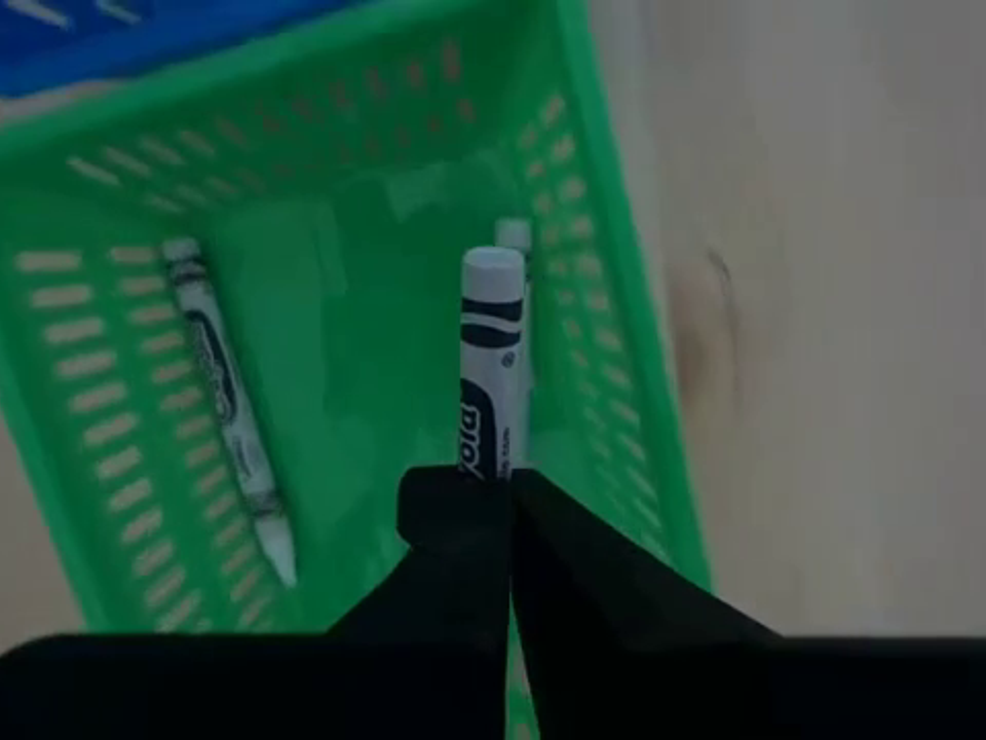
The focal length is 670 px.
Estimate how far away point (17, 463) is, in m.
0.181
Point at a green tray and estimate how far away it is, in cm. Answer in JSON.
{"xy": [335, 151], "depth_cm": 14.3}
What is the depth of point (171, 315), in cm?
15.9
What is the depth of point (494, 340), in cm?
9.1
